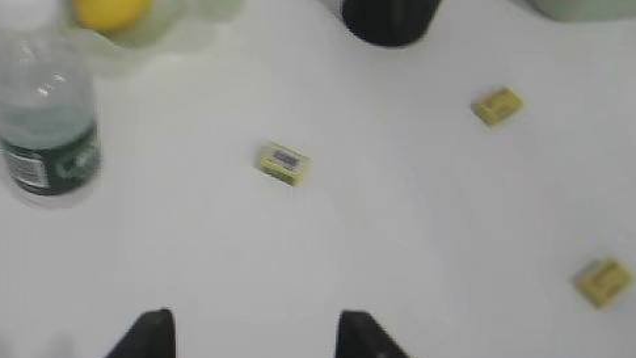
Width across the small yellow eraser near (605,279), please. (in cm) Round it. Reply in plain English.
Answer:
A gripper closing on the small yellow eraser near (605,279) needs an opening of about 3 cm.
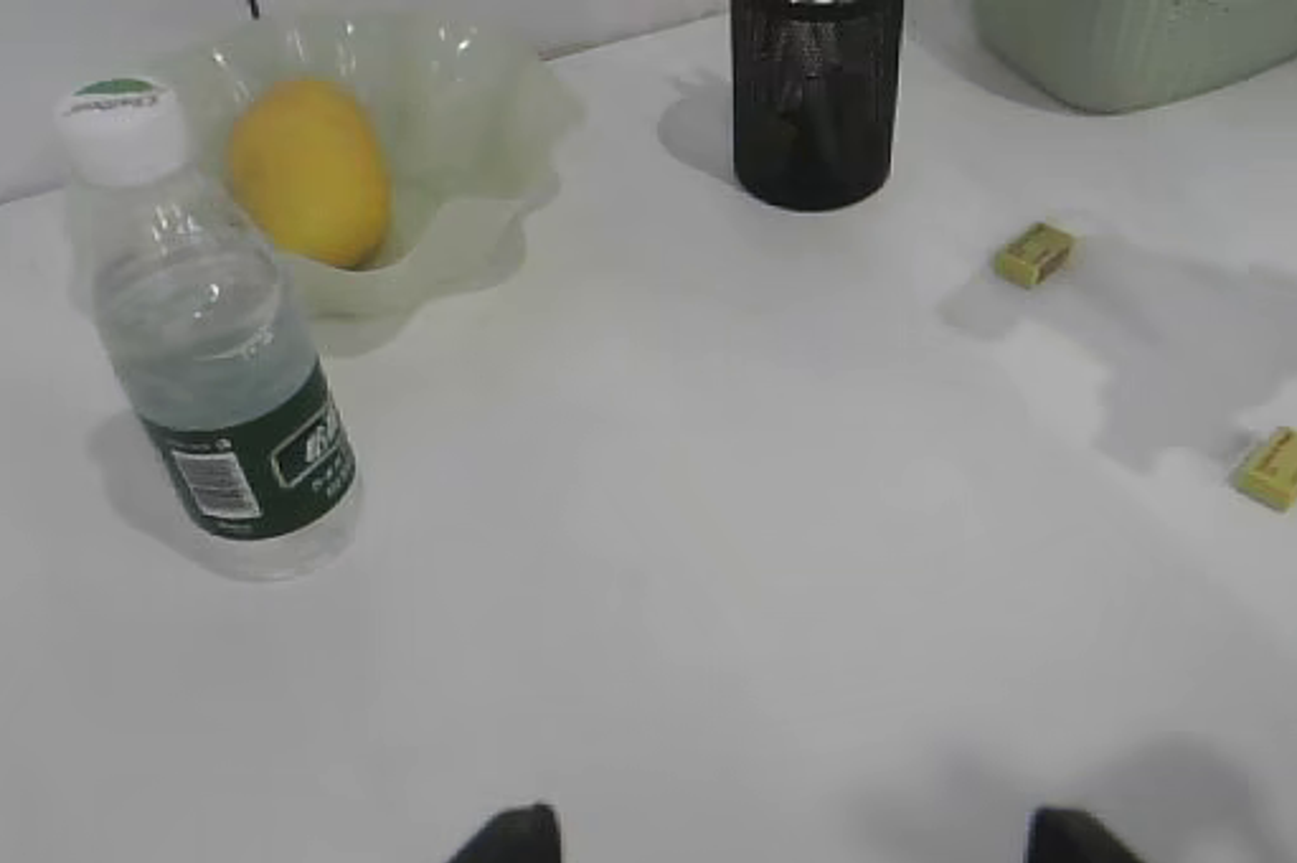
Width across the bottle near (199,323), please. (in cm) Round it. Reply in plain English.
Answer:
A gripper closing on the bottle near (199,323) needs an opening of about 6 cm.
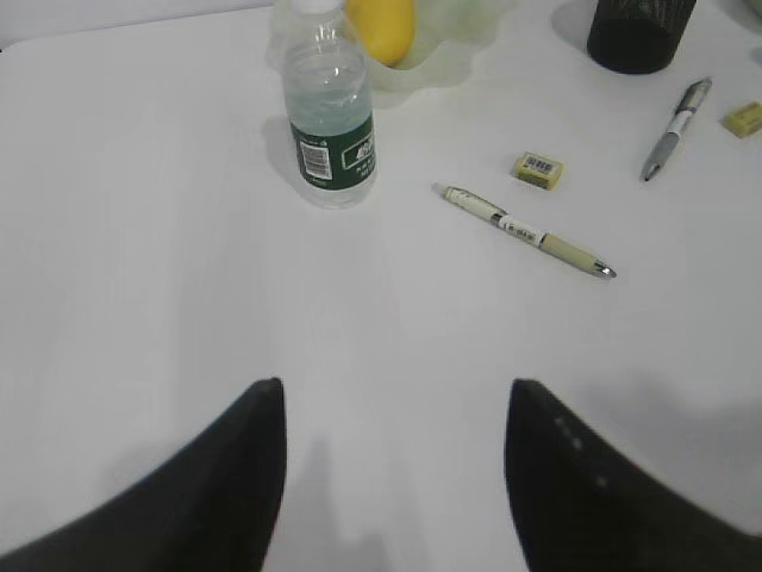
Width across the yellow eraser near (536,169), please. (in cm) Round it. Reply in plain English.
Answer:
A gripper closing on the yellow eraser near (536,169) needs an opening of about 2 cm.
